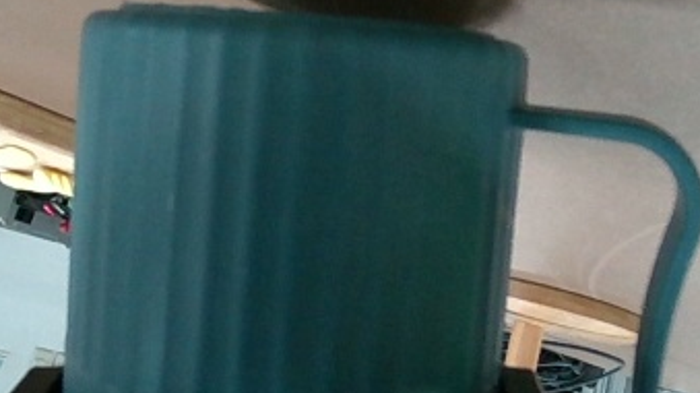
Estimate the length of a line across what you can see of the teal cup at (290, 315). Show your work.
Actual size ≈ 7.2 cm
Endpoints: (68, 303), (501, 327)
Size in the image = sqrt((501 - 68)^2 + (327 - 303)^2) = 434 px
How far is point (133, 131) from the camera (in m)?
0.12
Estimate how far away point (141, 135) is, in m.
0.12
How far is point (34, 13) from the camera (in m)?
0.24
